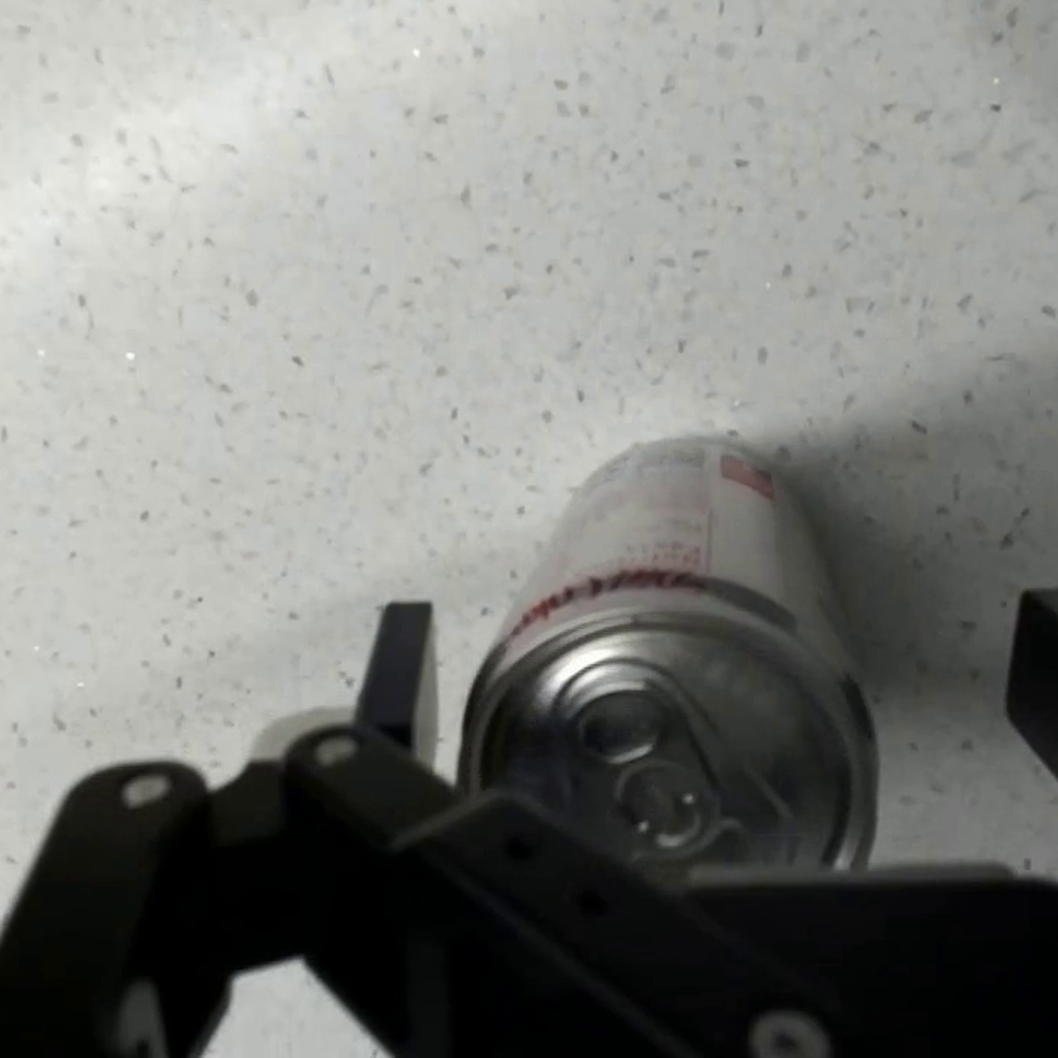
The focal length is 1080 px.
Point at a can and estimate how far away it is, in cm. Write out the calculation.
Pixel: (666, 703)
Edge pixels: (480, 669), (847, 648)
Size in the image = √((847 − 480)² + (669 − 648)²) = 368 px
Physical size ≈ 4.8 cm
Distance = focal length × physical size / size in the image = 1080 × 4.8 / 368 = 14.1 cm
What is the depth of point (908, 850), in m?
0.233
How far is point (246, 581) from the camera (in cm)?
24.5
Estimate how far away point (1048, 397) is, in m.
0.208
